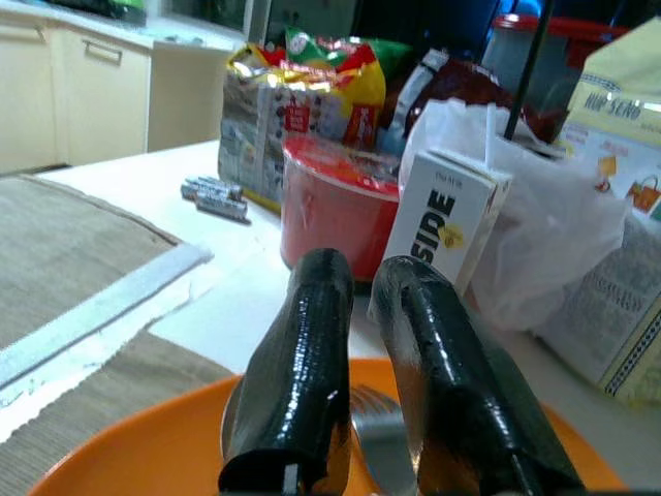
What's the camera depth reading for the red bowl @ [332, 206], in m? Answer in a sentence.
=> In this image, the depth of the red bowl @ [332, 206] is roughly 0.266 m.
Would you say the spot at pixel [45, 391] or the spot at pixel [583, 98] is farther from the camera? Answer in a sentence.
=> Between the spot at pixel [45, 391] and the spot at pixel [583, 98], the greater distance from the camera belongs to the spot at pixel [583, 98].
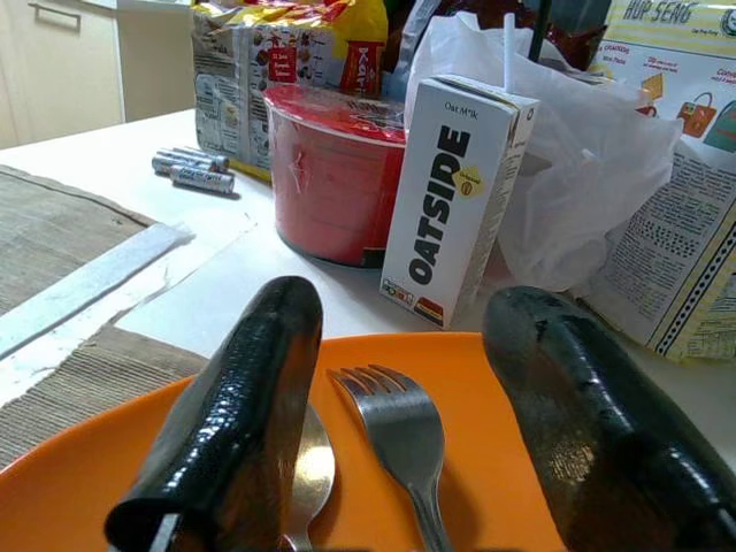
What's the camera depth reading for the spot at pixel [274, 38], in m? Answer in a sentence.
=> In this image, the depth of the spot at pixel [274, 38] is roughly 0.319 m.
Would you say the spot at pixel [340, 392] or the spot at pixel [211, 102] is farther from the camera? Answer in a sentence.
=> Between the spot at pixel [340, 392] and the spot at pixel [211, 102], the greater distance from the camera belongs to the spot at pixel [211, 102].
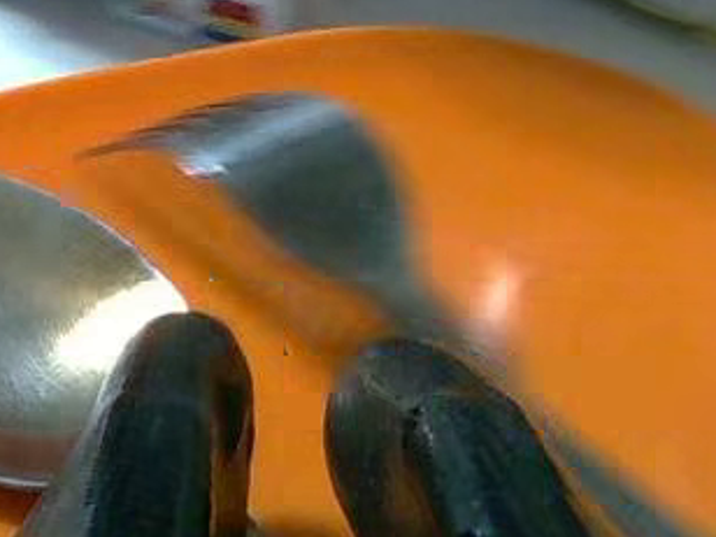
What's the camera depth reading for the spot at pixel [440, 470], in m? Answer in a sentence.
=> In this image, the depth of the spot at pixel [440, 470] is roughly 0.073 m.
